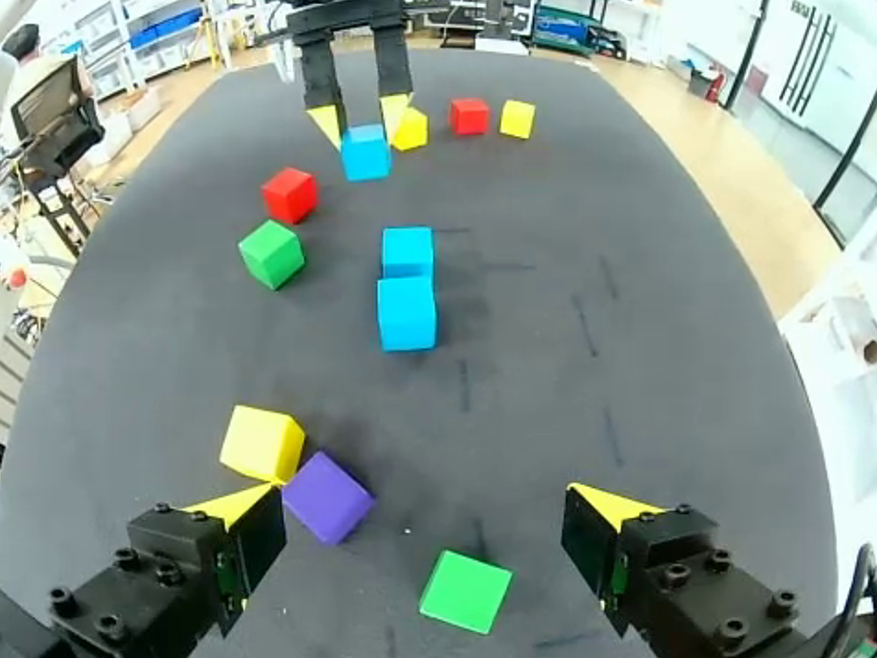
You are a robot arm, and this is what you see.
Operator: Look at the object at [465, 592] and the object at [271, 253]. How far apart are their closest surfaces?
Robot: 0.19 m
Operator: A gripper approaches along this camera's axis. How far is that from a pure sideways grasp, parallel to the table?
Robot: 57°
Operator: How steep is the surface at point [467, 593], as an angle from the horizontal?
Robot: 0°
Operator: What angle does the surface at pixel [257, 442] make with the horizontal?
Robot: 1°
